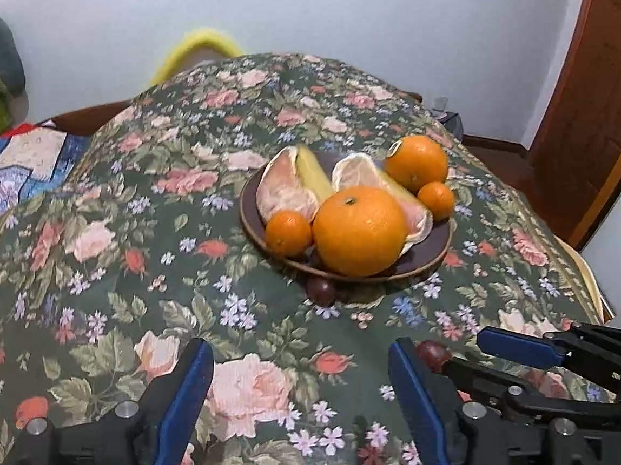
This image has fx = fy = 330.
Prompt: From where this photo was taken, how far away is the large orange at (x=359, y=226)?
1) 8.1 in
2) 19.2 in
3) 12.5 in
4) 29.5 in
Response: 1

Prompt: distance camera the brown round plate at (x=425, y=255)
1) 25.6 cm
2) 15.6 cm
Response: 1

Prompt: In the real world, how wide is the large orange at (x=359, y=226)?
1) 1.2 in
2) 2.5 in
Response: 2

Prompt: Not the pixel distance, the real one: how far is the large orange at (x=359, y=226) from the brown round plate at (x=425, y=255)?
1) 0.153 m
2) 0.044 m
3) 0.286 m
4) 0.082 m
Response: 4

